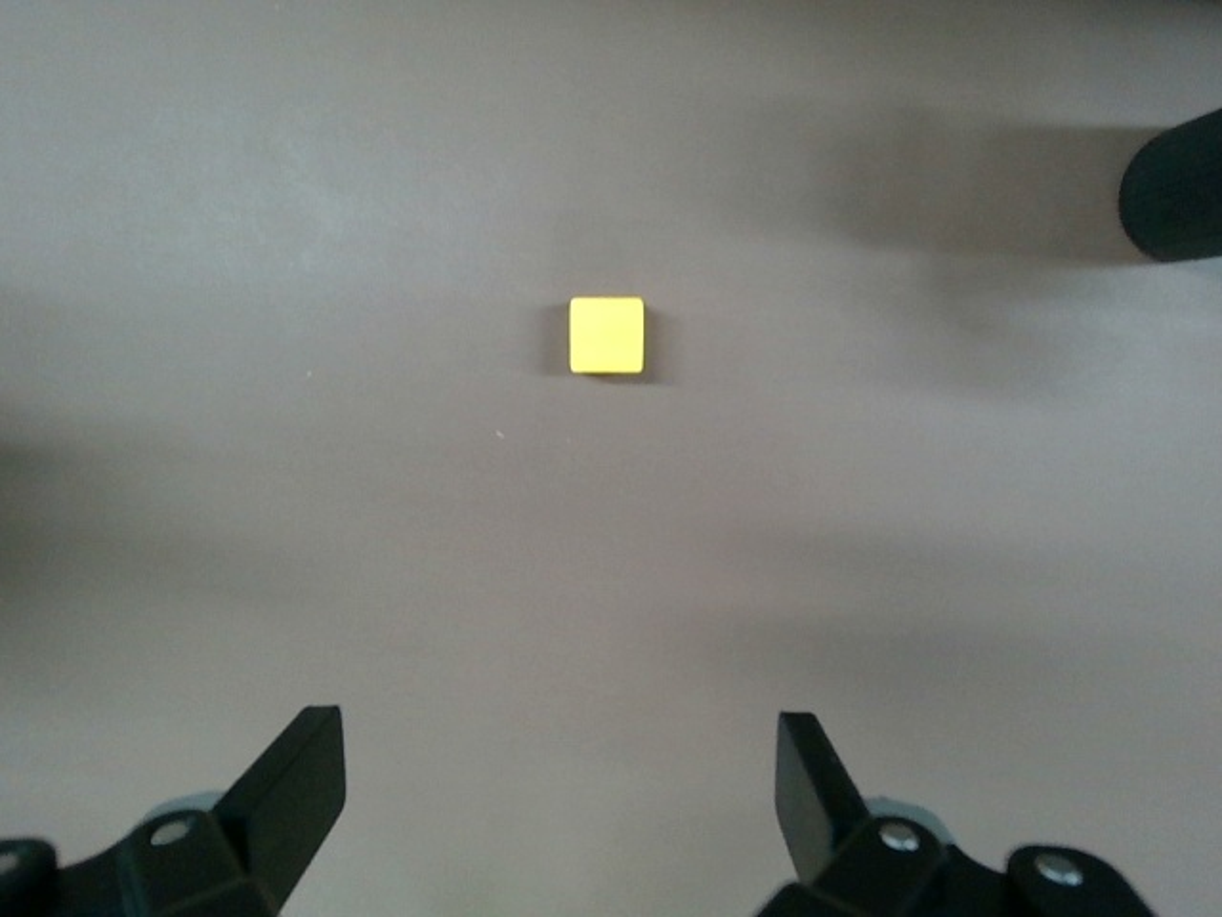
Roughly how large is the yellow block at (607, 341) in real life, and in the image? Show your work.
True size ≈ 5.2 cm
Endpoints: (607, 297), (607, 373)
Size in the image = 373 - 297 = 76 px
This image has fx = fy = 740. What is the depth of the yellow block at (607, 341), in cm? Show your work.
Depth = focal length * true size / size in the image = 740 * 5.2 / 76 = 50.6 cm
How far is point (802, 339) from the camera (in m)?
0.549
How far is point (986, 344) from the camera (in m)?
0.549
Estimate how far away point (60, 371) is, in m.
0.554
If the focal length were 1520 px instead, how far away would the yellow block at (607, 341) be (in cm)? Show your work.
Depth = focal length * true size / size in the image = 1520 * 5.2 / 76 = 104.0 cm
